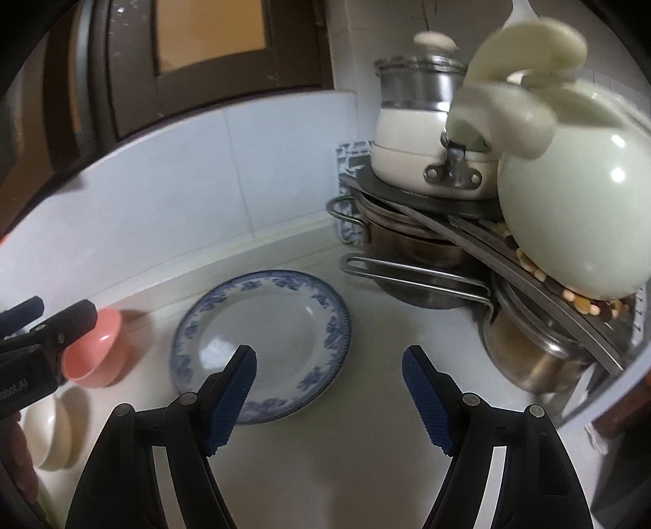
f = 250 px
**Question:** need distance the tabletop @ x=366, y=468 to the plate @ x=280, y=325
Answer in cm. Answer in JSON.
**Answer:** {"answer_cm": 17.7}

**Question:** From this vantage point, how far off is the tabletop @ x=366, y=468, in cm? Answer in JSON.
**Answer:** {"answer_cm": 15.1}

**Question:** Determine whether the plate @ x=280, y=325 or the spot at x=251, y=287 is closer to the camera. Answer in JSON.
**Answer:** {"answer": "plate @ x=280, y=325"}

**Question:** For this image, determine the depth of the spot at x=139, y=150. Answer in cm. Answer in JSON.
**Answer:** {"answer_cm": 20.6}

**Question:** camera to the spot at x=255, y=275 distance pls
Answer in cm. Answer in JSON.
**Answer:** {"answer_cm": 33.3}

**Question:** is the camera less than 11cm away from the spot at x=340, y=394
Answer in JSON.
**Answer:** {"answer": false}

